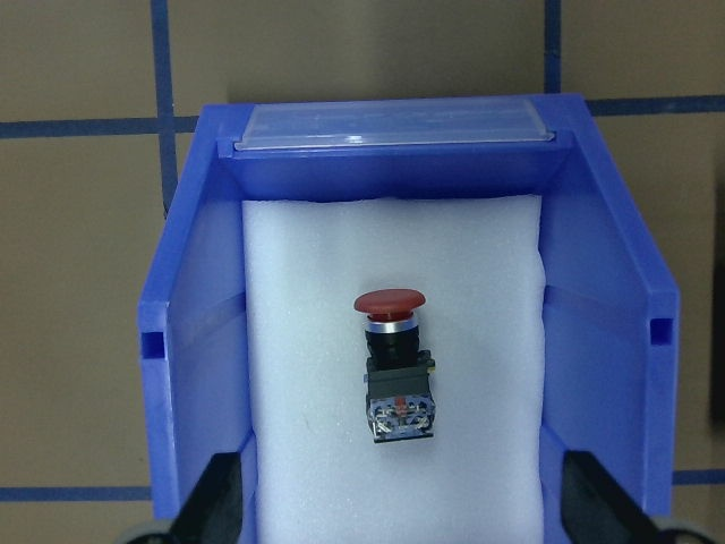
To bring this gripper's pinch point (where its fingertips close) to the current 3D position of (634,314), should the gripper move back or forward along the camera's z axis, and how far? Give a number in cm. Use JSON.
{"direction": "forward", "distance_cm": 4.4}

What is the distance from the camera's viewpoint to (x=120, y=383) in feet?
1.118

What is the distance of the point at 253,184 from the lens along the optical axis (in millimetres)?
289

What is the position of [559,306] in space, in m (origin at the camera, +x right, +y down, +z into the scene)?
(0.104, 0.017, 0.284)

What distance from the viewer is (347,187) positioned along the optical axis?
0.293 m

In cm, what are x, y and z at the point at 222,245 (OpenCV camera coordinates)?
(-7.3, -1.5, 26.7)

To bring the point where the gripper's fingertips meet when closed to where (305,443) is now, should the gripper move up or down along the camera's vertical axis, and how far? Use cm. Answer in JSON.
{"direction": "down", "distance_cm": 4.4}

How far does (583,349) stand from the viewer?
0.830ft

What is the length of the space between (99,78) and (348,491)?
294mm

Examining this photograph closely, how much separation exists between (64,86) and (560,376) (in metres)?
0.339

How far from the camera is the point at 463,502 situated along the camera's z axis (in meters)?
0.318

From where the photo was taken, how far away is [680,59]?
0.319 m

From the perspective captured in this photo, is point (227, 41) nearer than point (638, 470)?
No

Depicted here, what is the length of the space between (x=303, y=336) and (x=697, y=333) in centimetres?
25.0

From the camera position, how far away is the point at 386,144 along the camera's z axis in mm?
264

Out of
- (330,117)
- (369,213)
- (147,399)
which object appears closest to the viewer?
(147,399)

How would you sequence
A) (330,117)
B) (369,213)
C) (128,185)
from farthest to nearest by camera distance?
1. (128,185)
2. (369,213)
3. (330,117)

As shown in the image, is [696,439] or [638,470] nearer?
[638,470]

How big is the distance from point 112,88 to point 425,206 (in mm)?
205

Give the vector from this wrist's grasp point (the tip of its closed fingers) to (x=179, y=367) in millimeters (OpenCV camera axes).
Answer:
(-87, -20, 50)

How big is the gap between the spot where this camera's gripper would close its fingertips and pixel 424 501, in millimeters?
179

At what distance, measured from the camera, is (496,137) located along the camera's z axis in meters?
0.263

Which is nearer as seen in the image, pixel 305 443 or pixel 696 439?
pixel 305 443

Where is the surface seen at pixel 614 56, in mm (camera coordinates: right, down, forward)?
(151, -133, 319)

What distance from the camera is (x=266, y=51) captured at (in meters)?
0.319

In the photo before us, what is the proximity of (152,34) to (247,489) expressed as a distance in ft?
0.903

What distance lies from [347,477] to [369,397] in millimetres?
69
